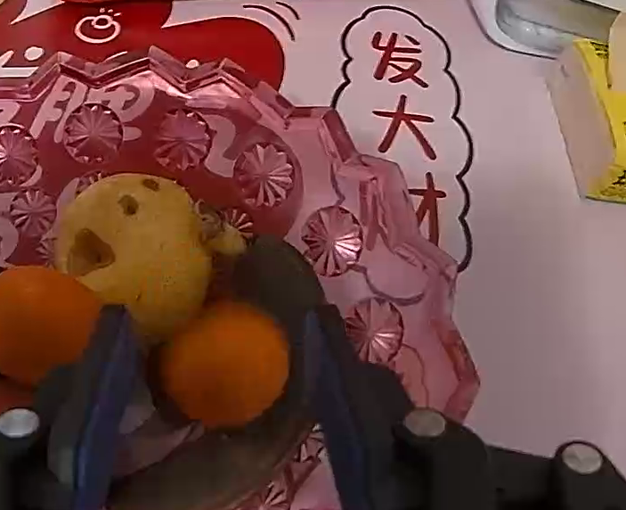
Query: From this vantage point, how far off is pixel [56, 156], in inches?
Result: 9 inches
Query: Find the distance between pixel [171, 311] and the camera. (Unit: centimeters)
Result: 20 centimeters
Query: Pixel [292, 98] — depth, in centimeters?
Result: 32 centimeters
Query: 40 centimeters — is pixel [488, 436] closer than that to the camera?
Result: yes
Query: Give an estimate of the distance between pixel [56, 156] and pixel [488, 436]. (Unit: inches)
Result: 10 inches
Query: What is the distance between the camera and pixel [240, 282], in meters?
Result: 0.22 meters
